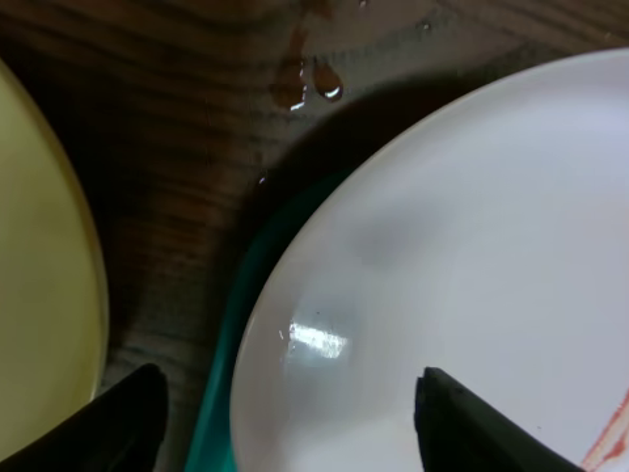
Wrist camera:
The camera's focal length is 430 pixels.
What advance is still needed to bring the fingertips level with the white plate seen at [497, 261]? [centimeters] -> 5.0 centimeters
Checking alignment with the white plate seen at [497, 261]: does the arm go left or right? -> right
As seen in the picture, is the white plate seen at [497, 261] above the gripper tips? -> yes
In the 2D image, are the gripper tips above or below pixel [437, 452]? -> above
